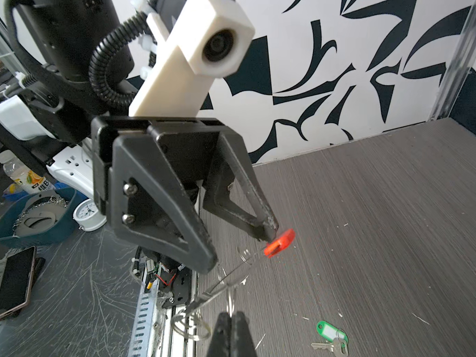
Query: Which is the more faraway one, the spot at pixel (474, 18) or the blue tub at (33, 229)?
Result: the blue tub at (33, 229)
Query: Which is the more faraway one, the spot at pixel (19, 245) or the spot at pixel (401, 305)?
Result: the spot at pixel (19, 245)
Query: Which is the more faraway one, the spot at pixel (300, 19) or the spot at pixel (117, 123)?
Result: the spot at pixel (300, 19)
